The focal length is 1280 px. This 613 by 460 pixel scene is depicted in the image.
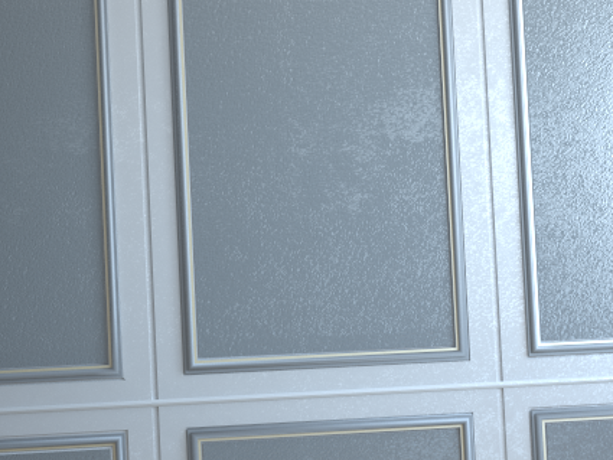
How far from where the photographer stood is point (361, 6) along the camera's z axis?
3.84 meters

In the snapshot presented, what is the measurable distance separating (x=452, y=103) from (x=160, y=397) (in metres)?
1.23

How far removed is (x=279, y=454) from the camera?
3.75 meters

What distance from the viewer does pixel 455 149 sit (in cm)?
385

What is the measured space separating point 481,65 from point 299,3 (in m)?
0.58

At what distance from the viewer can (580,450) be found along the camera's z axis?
386 centimetres

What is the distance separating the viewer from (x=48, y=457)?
3.68 metres

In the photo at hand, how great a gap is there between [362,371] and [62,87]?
122 cm

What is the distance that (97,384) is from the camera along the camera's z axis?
12.1ft

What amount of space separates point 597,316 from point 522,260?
0.93 feet

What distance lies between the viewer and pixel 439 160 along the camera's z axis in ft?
12.6

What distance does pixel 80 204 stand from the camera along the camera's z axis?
372 centimetres

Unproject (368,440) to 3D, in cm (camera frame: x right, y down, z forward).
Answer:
(18, 62, 378)

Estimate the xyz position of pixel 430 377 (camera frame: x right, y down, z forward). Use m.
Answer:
(0.37, 0.44, 3.81)

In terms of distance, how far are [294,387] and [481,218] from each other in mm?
753

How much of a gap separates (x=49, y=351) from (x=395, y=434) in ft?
3.44

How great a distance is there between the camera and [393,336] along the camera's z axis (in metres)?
3.81

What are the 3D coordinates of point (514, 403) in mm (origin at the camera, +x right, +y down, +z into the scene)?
(619, 517, 3842)
